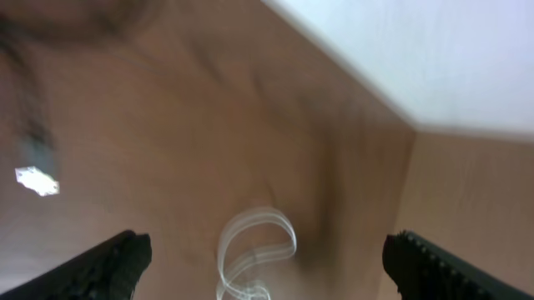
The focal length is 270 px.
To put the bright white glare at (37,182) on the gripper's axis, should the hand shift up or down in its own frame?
down
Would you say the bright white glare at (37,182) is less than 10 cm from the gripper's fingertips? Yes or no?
no
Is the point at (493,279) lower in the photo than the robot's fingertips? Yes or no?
yes
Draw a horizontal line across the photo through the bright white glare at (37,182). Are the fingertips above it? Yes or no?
no
